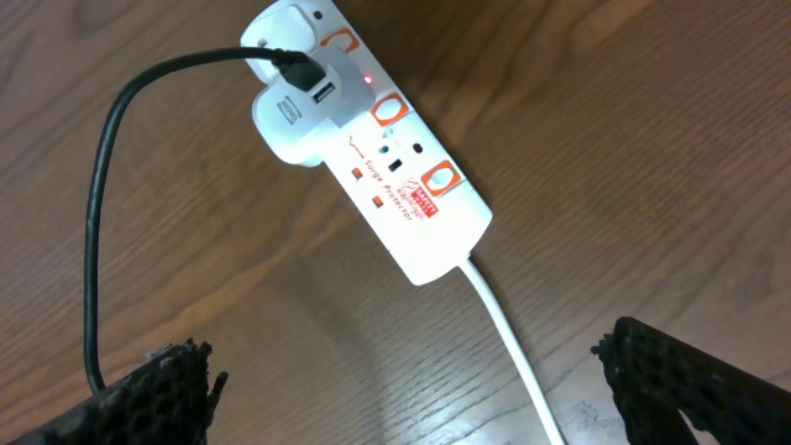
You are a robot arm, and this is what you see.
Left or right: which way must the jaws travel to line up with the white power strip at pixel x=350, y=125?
left

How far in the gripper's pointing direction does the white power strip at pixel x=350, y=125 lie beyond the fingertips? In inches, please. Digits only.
6.5

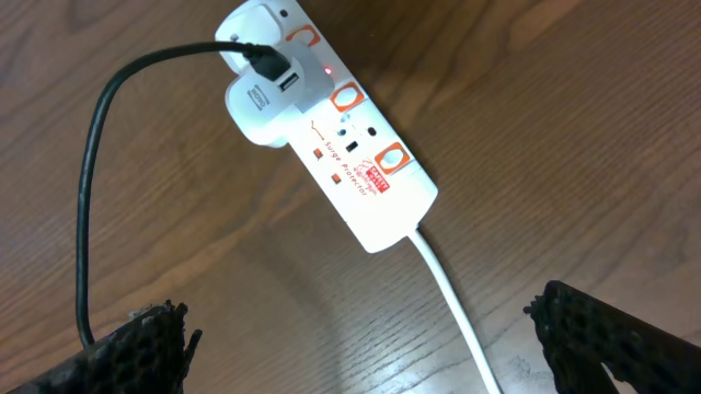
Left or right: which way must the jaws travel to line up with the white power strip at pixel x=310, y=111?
left

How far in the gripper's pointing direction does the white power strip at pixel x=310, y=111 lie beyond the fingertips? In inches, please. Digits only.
6.4

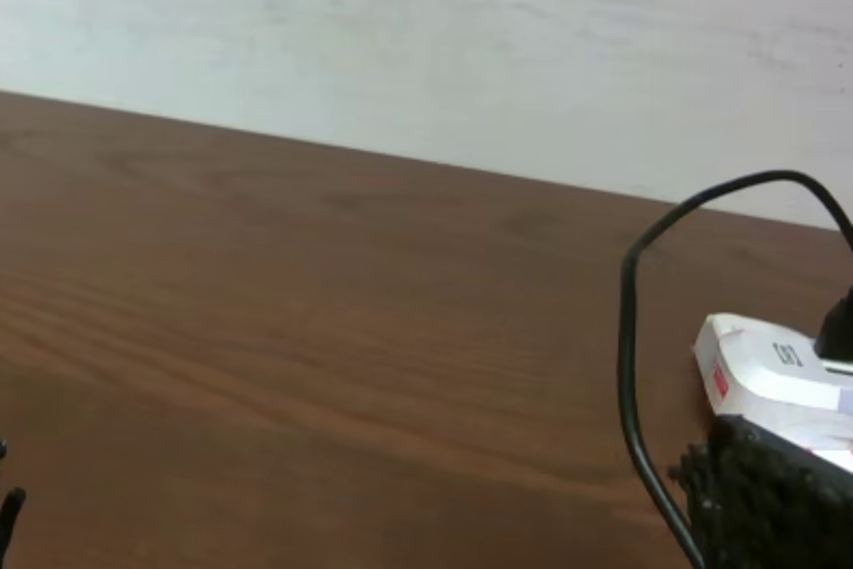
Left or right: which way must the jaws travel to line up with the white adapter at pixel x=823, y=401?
right

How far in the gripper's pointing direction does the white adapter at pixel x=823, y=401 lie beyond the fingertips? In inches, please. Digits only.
7.1

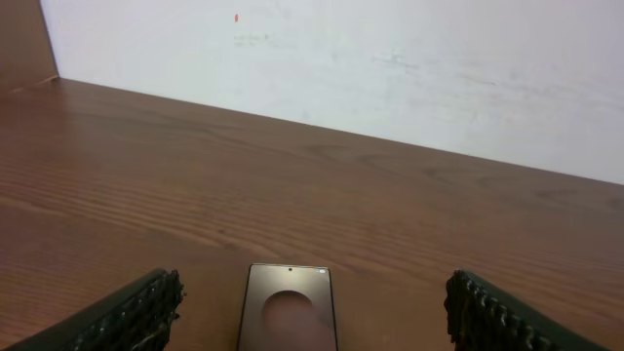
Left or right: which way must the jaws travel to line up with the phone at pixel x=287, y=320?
left

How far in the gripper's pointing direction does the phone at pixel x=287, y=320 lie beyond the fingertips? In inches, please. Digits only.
4.4

